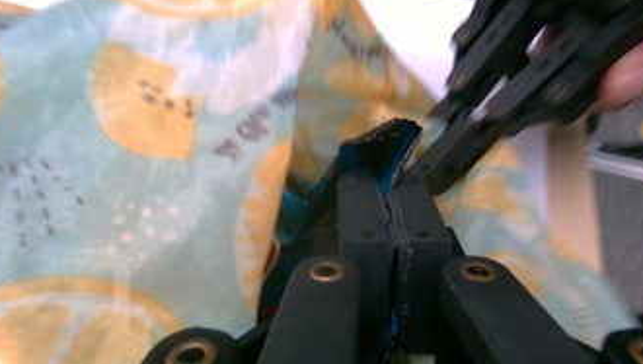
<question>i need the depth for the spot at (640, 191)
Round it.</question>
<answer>113 centimeters</answer>
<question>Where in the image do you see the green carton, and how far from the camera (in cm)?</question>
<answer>not in view</answer>
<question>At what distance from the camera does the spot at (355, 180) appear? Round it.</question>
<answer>11 centimeters</answer>
